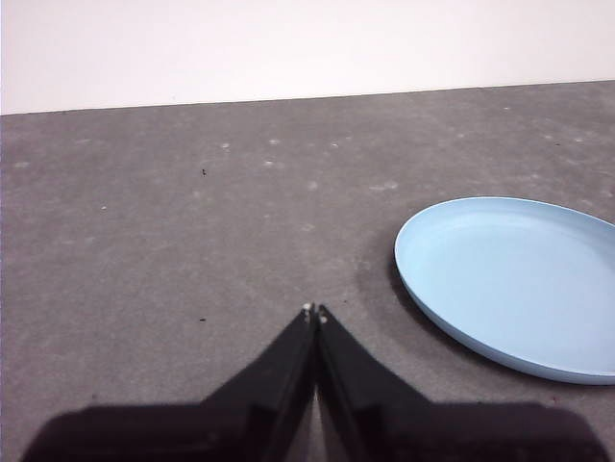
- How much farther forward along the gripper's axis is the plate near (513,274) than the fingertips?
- Still 0.192 m.
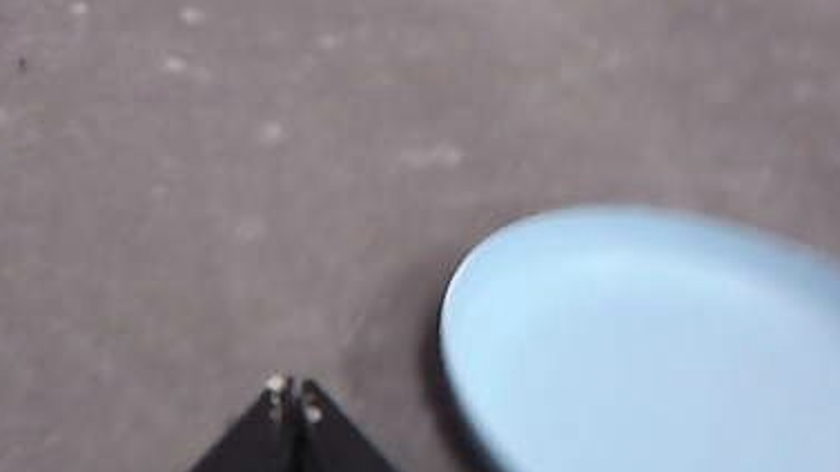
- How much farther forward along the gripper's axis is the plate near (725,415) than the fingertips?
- Still 0.187 m.
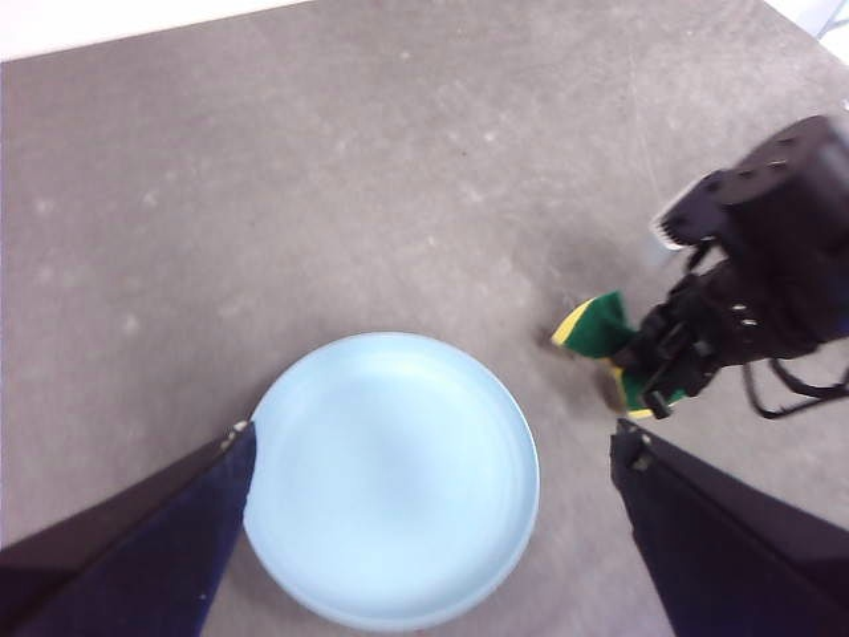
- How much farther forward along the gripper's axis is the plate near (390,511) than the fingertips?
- Still 0.224 m.
